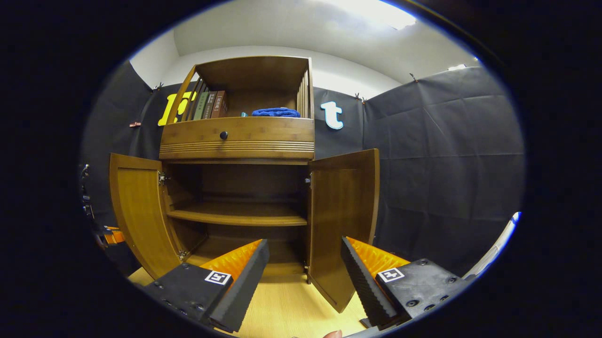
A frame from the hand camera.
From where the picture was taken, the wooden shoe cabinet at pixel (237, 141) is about 0.398 m away.
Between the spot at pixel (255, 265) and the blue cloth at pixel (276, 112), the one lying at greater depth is the blue cloth at pixel (276, 112).
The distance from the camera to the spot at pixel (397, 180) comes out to 0.870 m.
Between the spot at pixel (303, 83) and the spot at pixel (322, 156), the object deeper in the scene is the spot at pixel (322, 156).
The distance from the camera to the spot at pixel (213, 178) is 0.620 m.
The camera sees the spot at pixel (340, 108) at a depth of 1.136 m.
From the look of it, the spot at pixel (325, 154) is 1.052 m from the camera.
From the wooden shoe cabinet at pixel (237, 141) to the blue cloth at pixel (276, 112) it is 0.207 m.
